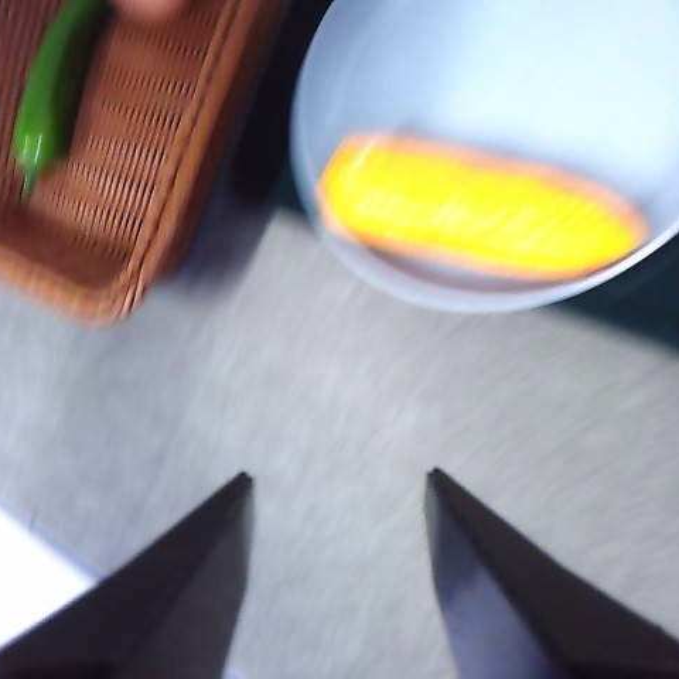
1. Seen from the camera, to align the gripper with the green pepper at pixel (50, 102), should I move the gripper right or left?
left
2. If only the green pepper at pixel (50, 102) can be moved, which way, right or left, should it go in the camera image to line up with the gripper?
right
